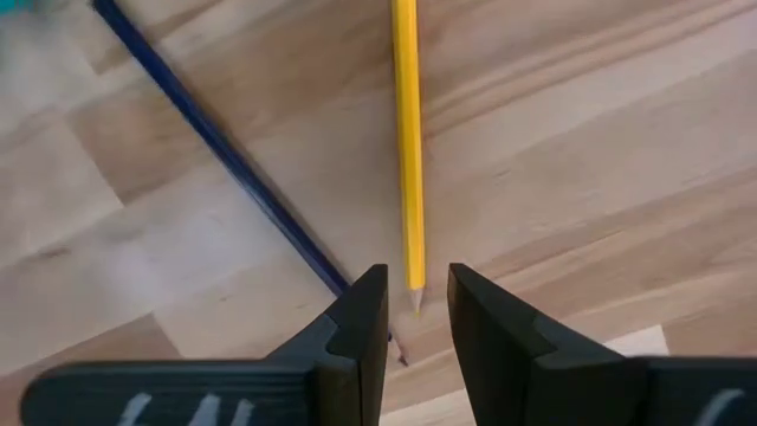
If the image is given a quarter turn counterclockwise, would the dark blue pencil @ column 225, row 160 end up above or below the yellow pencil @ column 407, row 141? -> below
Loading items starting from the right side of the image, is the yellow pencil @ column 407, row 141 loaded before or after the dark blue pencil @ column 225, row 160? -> before
